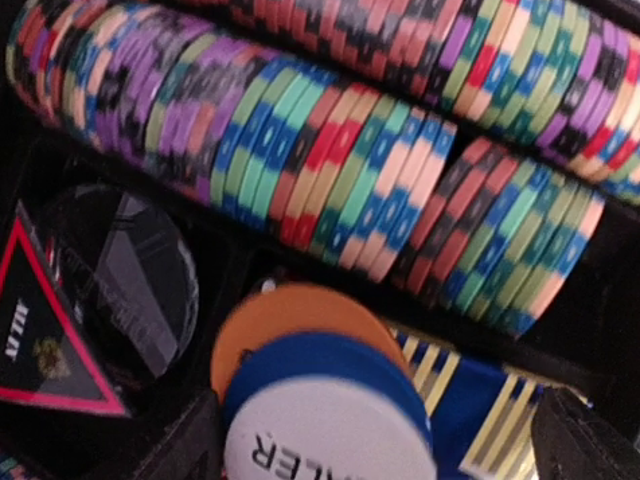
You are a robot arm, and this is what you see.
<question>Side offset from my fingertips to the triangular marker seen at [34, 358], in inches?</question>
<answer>From here, 3.8 in left.</answer>
